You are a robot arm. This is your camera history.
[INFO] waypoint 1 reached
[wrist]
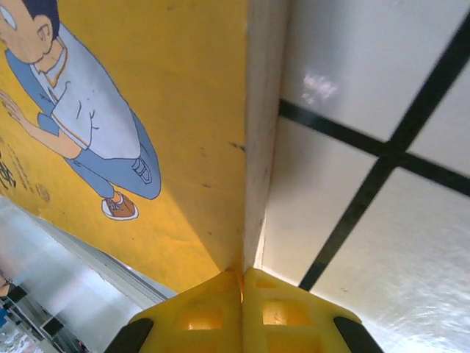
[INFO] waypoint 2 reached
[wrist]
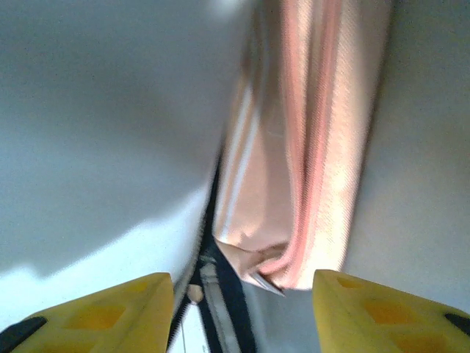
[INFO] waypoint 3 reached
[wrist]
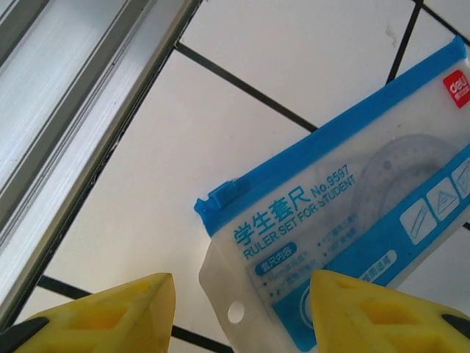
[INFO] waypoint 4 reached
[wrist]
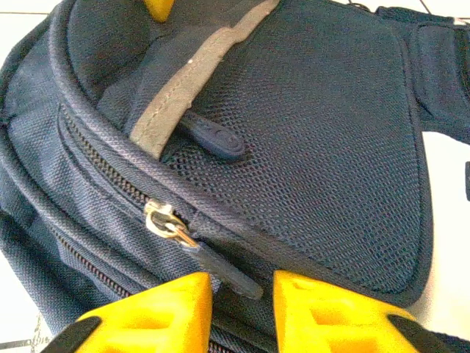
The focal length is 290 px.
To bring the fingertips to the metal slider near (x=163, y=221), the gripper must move 0.023 meters left, 0.023 meters up and 0.004 meters forward.
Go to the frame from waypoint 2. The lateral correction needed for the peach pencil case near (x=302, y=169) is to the right.
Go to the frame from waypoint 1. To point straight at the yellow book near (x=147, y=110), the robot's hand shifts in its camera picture up.
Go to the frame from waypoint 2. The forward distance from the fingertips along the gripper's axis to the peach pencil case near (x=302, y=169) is 0.066 meters.
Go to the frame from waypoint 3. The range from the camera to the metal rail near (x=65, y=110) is 0.104 meters.
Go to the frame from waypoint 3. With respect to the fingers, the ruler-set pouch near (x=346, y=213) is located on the right.
